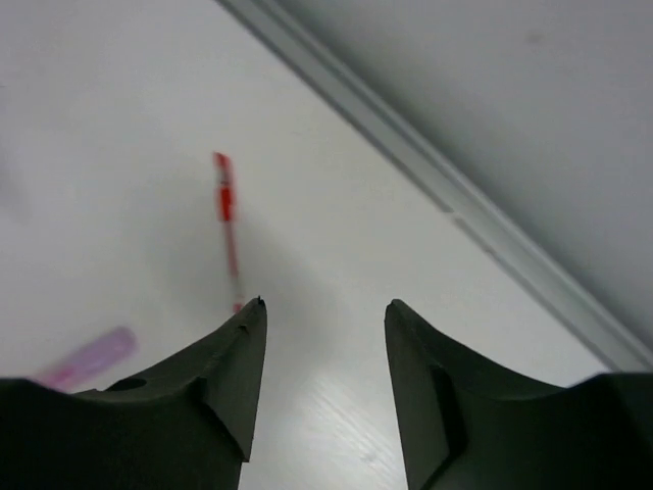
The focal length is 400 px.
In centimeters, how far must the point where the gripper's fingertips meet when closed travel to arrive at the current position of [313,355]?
21.7

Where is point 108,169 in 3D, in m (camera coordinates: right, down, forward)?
(-0.204, -0.072, 0.360)

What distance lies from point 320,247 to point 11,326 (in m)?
0.26

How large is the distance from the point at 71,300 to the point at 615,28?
44.5 centimetres

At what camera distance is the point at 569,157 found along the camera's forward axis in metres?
0.34

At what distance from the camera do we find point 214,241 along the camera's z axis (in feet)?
1.19

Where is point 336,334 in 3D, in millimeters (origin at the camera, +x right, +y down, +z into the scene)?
(2, 75, 360)

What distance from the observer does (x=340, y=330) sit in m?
0.36

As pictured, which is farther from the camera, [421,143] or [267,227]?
[421,143]

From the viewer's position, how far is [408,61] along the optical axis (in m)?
0.39

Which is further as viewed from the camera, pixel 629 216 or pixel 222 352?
pixel 629 216

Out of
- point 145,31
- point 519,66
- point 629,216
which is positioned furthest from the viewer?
point 145,31

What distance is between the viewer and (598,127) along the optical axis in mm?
302

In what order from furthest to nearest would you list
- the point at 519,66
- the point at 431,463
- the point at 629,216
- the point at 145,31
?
the point at 145,31 > the point at 629,216 > the point at 519,66 > the point at 431,463

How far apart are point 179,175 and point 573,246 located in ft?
1.29

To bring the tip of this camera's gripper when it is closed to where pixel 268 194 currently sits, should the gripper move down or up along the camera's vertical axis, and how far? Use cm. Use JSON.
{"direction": "up", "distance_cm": 7.4}

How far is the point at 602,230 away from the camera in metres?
0.36

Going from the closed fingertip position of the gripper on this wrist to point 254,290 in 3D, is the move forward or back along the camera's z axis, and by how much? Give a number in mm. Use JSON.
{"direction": "forward", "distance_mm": 209}

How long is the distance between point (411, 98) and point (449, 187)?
0.10 metres

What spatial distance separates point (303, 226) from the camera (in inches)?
14.81

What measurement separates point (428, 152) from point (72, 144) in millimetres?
343

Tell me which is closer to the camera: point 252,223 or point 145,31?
point 252,223

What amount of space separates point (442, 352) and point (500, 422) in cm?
4.2

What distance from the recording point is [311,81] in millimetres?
418

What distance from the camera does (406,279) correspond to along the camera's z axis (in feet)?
1.25

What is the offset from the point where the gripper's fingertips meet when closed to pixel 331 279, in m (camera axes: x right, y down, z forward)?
(0.000, 0.005, 0.221)

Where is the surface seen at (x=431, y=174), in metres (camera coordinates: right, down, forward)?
(0.101, -0.079, 0.417)
